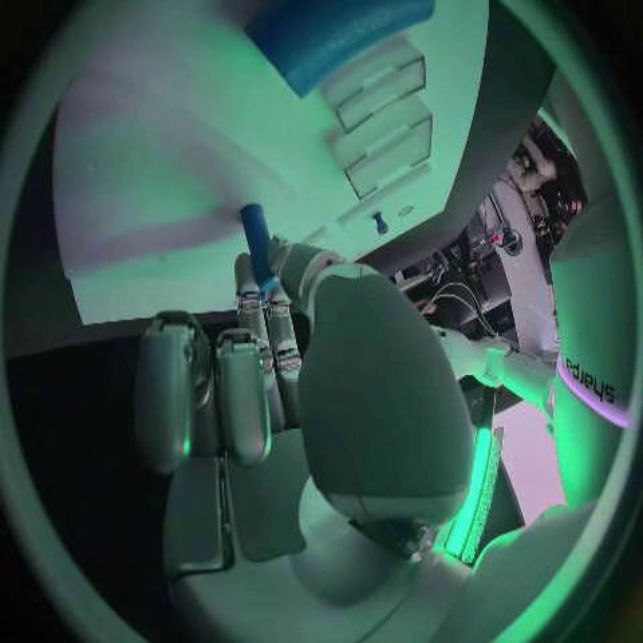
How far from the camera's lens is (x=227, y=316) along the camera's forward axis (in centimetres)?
34.3

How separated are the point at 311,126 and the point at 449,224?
1.412ft

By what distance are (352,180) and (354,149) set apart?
19 mm

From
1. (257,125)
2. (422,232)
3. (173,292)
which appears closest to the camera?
(257,125)

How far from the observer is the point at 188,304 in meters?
0.206

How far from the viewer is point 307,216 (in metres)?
0.160

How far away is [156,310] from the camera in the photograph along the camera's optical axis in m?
0.175

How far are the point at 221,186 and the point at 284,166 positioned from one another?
0.138ft

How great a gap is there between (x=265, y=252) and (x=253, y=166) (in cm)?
4.5

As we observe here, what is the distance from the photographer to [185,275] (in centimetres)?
14.8

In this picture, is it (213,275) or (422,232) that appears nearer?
(213,275)

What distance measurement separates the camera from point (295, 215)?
0.496 ft

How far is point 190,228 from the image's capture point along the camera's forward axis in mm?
104

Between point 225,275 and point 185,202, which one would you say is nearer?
point 185,202

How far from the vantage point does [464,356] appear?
0.386 m

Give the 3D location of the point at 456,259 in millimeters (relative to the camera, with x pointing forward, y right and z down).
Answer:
(600, 572, -203)

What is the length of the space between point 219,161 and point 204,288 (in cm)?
14.8

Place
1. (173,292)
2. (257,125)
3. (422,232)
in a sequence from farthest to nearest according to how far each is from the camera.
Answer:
(422,232) → (173,292) → (257,125)

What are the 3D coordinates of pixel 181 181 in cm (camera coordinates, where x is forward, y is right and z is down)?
(7.2, -7.6, -6.3)

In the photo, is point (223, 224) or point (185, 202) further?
point (223, 224)

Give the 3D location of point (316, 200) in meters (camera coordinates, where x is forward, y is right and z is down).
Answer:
(0.146, 0.000, -0.085)

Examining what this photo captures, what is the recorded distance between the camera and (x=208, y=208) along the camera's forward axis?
9.9 centimetres
